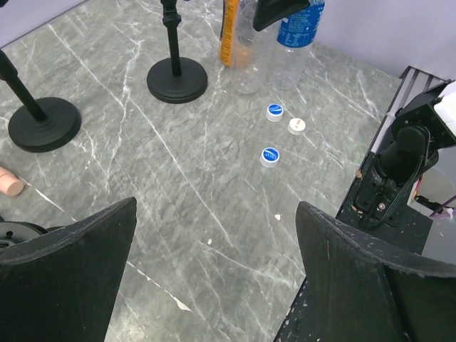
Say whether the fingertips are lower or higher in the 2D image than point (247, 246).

higher

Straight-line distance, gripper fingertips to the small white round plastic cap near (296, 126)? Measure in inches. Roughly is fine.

15in

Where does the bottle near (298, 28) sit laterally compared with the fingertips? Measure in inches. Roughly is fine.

right 4in

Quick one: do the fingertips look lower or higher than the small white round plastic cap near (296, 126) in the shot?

lower

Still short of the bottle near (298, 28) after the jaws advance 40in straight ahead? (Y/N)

N

